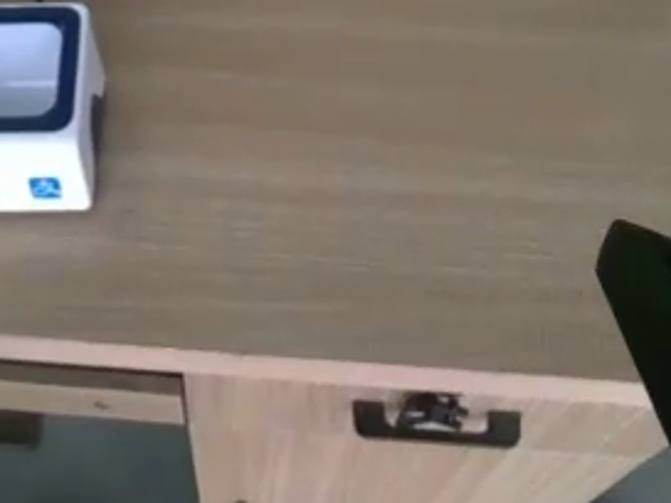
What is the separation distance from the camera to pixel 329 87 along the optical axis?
0.56m

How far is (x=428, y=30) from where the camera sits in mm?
604

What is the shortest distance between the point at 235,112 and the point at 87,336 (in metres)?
0.19

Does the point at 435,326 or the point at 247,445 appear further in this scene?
the point at 247,445

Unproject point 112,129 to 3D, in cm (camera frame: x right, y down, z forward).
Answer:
(-14.5, -7.9, 51.3)

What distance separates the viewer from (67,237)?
18.13 inches

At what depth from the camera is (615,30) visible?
627 mm

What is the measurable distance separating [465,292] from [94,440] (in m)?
0.79

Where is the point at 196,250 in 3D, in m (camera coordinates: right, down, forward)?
(-0.082, -0.001, 0.469)

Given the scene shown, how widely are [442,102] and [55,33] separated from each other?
0.26 meters

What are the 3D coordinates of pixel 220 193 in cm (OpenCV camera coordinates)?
(-7.1, -3.5, 49.4)

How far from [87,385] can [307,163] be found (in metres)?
0.20

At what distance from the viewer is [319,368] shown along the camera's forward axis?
44.6cm

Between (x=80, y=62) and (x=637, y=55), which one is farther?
(x=637, y=55)

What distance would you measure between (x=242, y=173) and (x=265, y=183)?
0.02 meters

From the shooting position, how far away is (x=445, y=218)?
508mm

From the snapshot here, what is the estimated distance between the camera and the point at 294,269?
47.1 centimetres

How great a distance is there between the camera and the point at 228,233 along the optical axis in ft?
1.57

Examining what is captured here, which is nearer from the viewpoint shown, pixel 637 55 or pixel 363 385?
pixel 363 385

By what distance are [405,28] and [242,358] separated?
11.51 inches

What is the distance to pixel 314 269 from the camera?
0.47m
